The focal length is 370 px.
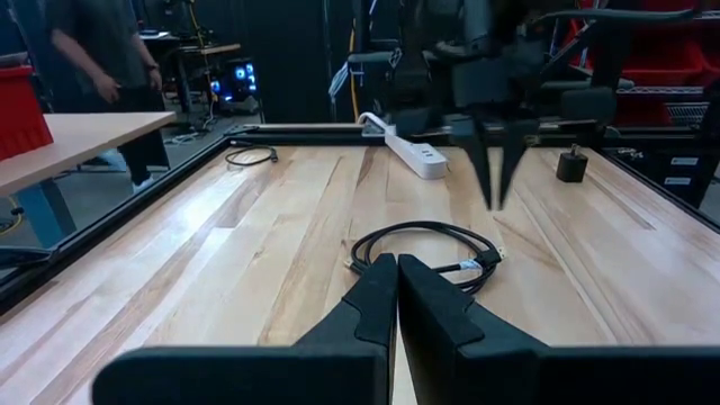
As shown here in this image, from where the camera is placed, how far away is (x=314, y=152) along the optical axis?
71.6cm

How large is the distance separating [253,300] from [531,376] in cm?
33.2

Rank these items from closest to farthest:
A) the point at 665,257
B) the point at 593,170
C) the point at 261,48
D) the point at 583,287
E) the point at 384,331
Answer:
the point at 384,331
the point at 583,287
the point at 665,257
the point at 593,170
the point at 261,48

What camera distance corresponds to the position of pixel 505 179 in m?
0.351

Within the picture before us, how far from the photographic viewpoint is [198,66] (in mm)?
4479

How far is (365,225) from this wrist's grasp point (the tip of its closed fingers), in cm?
34.9

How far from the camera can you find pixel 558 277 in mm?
356

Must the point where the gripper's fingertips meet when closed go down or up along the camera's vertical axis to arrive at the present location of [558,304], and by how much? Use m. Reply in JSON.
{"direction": "down", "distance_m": 0.068}

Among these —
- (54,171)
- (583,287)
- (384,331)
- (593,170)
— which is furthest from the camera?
(54,171)

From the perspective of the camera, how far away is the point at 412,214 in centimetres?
48.0

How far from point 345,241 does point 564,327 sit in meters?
0.234

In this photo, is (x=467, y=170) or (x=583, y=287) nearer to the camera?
(x=583, y=287)

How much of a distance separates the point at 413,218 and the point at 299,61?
93.11 inches

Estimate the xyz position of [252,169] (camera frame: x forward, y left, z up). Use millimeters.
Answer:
(649, 197, 66)

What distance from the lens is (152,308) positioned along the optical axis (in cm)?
33.2

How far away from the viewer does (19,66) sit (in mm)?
932

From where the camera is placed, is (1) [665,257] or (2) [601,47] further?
(2) [601,47]

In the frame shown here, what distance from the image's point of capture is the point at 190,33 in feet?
13.218

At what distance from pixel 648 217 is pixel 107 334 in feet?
1.985

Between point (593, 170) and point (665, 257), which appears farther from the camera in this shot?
point (593, 170)

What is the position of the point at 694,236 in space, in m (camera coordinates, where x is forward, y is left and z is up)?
(0.414, -0.381, -0.035)

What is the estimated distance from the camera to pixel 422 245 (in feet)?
1.353

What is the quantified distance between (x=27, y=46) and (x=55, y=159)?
2.805m

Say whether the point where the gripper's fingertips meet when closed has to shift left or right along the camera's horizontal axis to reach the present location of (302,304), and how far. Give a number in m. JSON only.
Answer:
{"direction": "left", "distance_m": 0.066}

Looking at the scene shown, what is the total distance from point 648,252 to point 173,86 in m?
4.980

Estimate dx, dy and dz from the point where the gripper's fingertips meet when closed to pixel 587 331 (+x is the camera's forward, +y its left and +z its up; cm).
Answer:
(18.3, -17.2, -8.3)

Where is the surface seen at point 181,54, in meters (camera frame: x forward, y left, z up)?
(4.247, 2.134, 1.782)
